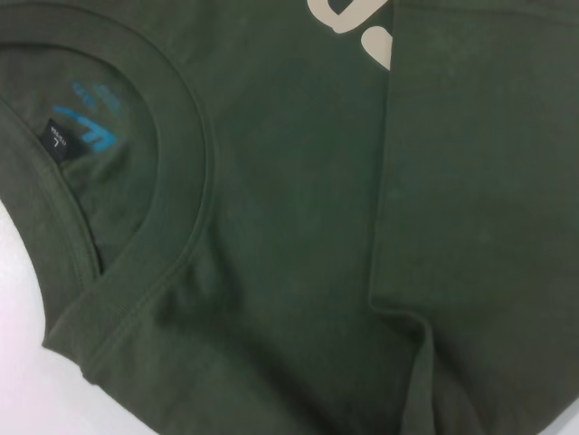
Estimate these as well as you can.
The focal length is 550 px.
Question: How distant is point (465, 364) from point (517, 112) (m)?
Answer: 0.122m

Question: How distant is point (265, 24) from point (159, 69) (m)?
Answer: 0.060m

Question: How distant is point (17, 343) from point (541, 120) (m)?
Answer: 0.277m

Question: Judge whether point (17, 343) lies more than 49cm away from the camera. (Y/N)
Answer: N

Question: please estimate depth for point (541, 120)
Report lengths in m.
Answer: 0.263m

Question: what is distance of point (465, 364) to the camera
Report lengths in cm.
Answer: 24.2cm

